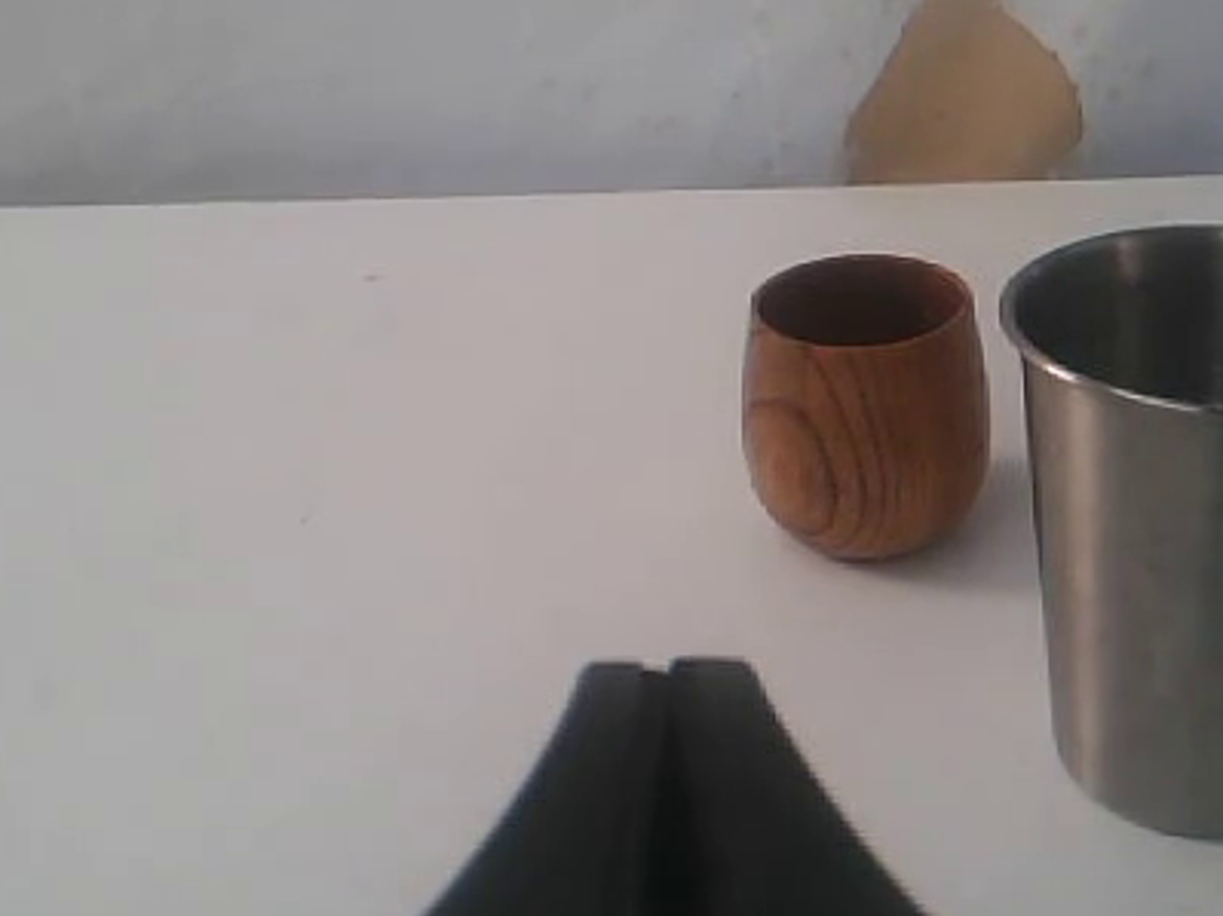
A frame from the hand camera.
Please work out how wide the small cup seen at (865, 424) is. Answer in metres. 0.067 metres
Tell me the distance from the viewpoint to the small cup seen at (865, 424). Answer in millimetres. 404 millimetres
